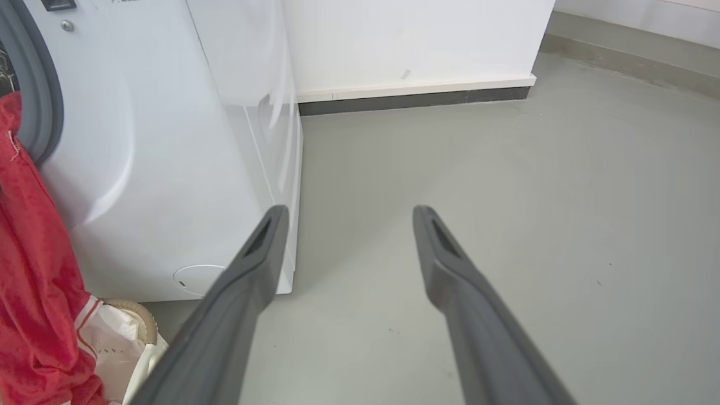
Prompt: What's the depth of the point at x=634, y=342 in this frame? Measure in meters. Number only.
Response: 0.502

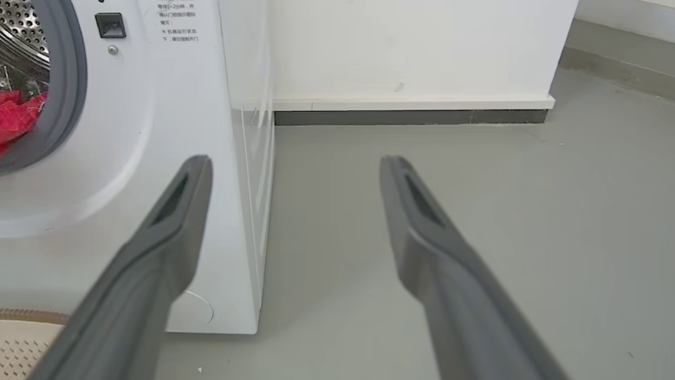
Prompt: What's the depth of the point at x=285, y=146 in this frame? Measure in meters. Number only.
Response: 1.020

